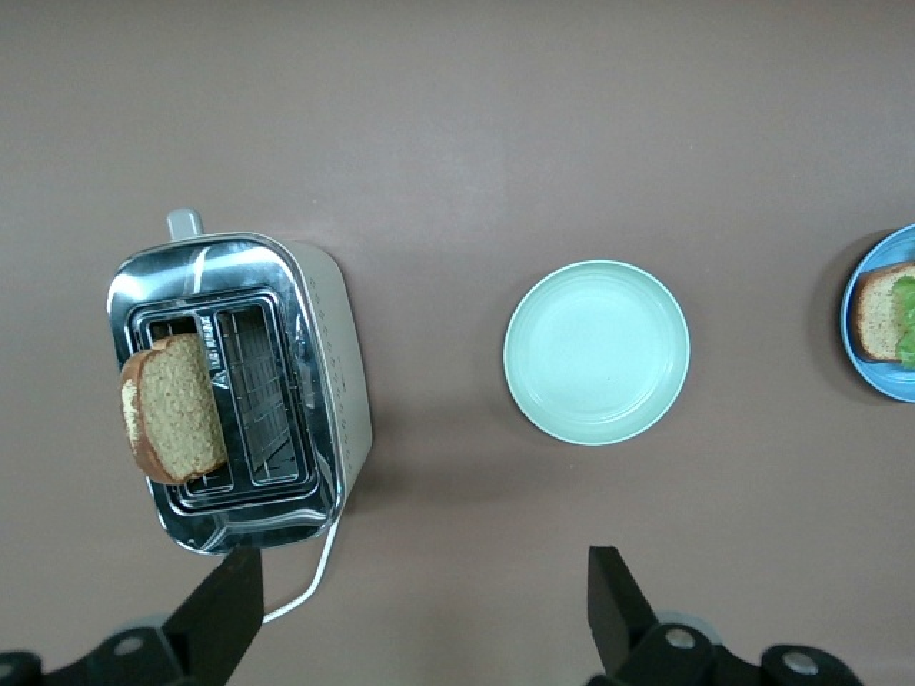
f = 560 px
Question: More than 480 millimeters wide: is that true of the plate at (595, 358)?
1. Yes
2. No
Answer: 2

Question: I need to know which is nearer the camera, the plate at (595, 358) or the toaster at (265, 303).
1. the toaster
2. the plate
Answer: 1

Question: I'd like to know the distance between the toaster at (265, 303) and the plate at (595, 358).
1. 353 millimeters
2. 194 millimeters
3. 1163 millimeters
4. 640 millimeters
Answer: 1

